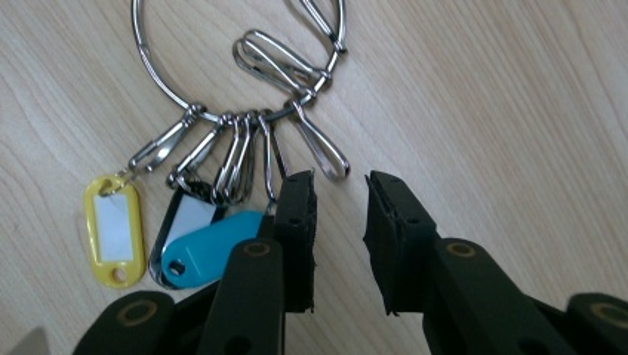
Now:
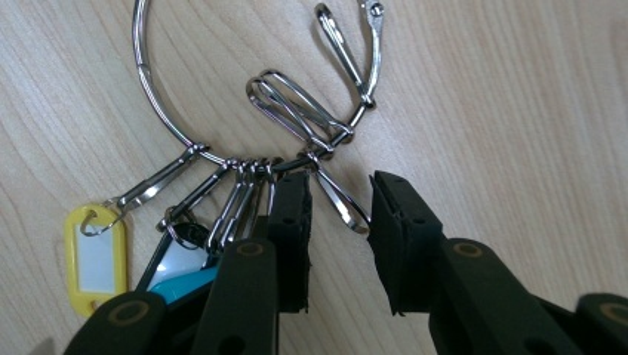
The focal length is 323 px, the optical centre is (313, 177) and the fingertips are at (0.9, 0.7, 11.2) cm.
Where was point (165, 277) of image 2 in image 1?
[178, 235]
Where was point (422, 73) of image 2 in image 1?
[385, 20]
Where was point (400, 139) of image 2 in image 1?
[375, 81]
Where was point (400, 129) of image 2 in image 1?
[374, 71]
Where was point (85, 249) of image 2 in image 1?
[103, 221]
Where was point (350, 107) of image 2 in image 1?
[325, 57]
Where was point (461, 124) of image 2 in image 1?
[428, 60]
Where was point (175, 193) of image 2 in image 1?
[179, 155]
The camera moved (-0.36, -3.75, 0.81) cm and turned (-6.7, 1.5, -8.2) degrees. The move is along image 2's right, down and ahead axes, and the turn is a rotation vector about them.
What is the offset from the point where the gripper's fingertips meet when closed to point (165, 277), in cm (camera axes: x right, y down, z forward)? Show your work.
Same point in image 1: (178, 235)
Lens distortion: small
With the camera's turn undone = (178, 235) rotated by (6.7, -1.5, 8.2) degrees = (165, 177)
Parallax in y = 177 - 277 = -100 px
Pixels from centre = 177 - 177 = 0 px
Depth = (focal length * move down - pixels from centre * move ahead) / parallax = (323 * (-3.75) - 0 * 0.81) / (-100) = (-1211.25 - 0) / (-100) = -1211.25 / (-100) = 12.1 cm
Right of the camera = (x - centre x) * depth / focal length = (165 - 313) * 12.1 / 323 = -5.5 cm
Down from the camera = (y - centre y) * depth / focal length = (277 - 177) * 12.1 / 323 = 3.7 cm
Offset = (right, down, depth) - fingertips = (-5.5, 3.7, 12.1) - (0.9, 0.7, 11.2) = (-6.4, 3.0, 0.9) cm
If I closed now, would that point be between the fingertips? no
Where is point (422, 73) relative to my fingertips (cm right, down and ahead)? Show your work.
Same point in image 1: (385, 20)
Lens distortion: small
With the camera's turn undone = (385, 20) rotated by (6.7, -1.5, 8.2) degrees = (406, -16)
Parallax in y = -16 - 73 = -89 px
Pixels from centre = -16 - 177 = -193 px
Depth = (focal length * move down - pixels from centre * move ahead) / parallax = (323 * (-3.75) - (-193) * 0.81) / (-89) = (-1211.25 - (-156.33)) / (-89) = -1054.92 / (-89) = 11.9 cm
Right of the camera = (x - centre x) * depth / focal length = (422 - 313) * 11.9 / 323 = 4.0 cm
Down from the camera = (y - centre y) * depth / focal length = (73 - 177) * 11.9 / 323 = -3.8 cm
Offset = (right, down, depth) - fingertips = (4.0, -3.8, 11.9) - (0.9, 0.7, 11.2) = (3.1, -4.5, 0.7) cm
If I closed now, would that point be between the fingertips? no
